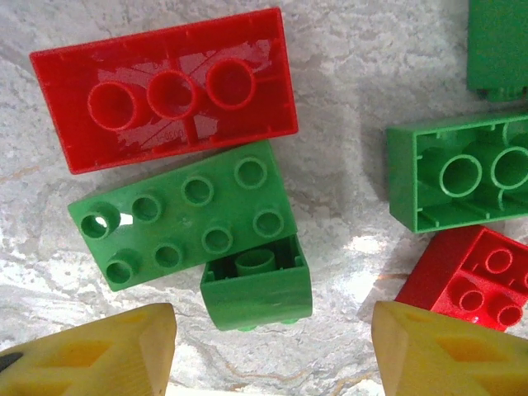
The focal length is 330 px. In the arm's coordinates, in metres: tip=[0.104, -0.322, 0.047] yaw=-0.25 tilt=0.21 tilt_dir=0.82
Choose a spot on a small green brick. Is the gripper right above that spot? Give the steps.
Small green brick: at (256, 284)
Spot straight below the gripper: (271, 311)
Gap right in the image: about -0.005 m
Gap up in the image: about 0.010 m
Image right, in the arm's axes = (cos(yaw), sin(yaw)) = (cos(-0.25), sin(-0.25)) = (0.969, -0.247)
Image up, in the arm's axes = (-sin(yaw), cos(yaw)) = (0.247, 0.969)
Move = gap right * image right + gap up * image up = -0.005 * (0.969, -0.247) + 0.010 * (0.247, 0.969) = (-0.002, 0.011) m
New position = tip + move = (0.104, -0.322) + (-0.002, 0.011) = (0.102, -0.311) m
Distance to move = sqrt((-0.002)^2 + 0.011^2) = 0.011 m
Lined up (within 0.02 m)? 0.011 < 0.02, so yes
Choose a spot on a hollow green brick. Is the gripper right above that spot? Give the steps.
Hollow green brick: at (458, 177)
Spot straight below the gripper: (271, 311)
Gap right in the image: about 0.061 m
Gap up in the image: about 0.037 m
Image right, in the arm's axes = (cos(yaw), sin(yaw)) = (cos(-0.25), sin(-0.25)) = (0.969, -0.247)
Image up, in the arm's axes = (-sin(yaw), cos(yaw)) = (0.247, 0.969)
Move = gap right * image right + gap up * image up = 0.061 * (0.969, -0.247) + 0.037 * (0.247, 0.969) = (0.068, 0.021) m
New position = tip + move = (0.104, -0.322) + (0.068, 0.021) = (0.172, -0.301) m
Distance to move = sqrt(0.068^2 + 0.021^2) = 0.071 m
Lined up (within 0.02 m)? 0.071 >= 0.02, so no
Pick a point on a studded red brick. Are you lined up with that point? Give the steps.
Studded red brick: at (470, 276)
Spot straight below the gripper: (271, 311)
Gap right in the image: about 0.071 m
Gap up in the image: about 0.003 m
Image right, in the arm's axes = (cos(yaw), sin(yaw)) = (cos(-0.25), sin(-0.25)) = (0.969, -0.247)
Image up, in the arm's axes = (-sin(yaw), cos(yaw)) = (0.247, 0.969)
Move = gap right * image right + gap up * image up = 0.071 * (0.969, -0.247) + 0.003 * (0.247, 0.969) = (0.070, -0.015) m
New position = tip + move = (0.104, -0.322) + (0.070, -0.015) = (0.174, -0.337) m
Distance to move = sqrt(0.070^2 + (-0.015)^2) = 0.072 m
Lined up (within 0.02 m)? 0.072 >= 0.02, so no
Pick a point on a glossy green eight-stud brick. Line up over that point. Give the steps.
Glossy green eight-stud brick: at (182, 212)
Spot straight below the gripper: (271, 311)
Gap right in the image: about -0.025 m
Gap up in the image: about 0.030 m
Image right, in the arm's axes = (cos(yaw), sin(yaw)) = (cos(-0.25), sin(-0.25)) = (0.969, -0.247)
Image up, in the arm's axes = (-sin(yaw), cos(yaw)) = (0.247, 0.969)
Move = gap right * image right + gap up * image up = -0.025 * (0.969, -0.247) + 0.030 * (0.247, 0.969) = (-0.017, 0.035) m
New position = tip + move = (0.104, -0.322) + (-0.017, 0.035) = (0.087, -0.287) m
Distance to move = sqrt((-0.017)^2 + 0.035^2) = 0.039 m
Already lined up (within 0.02 m)? 0.039 >= 0.02, so no
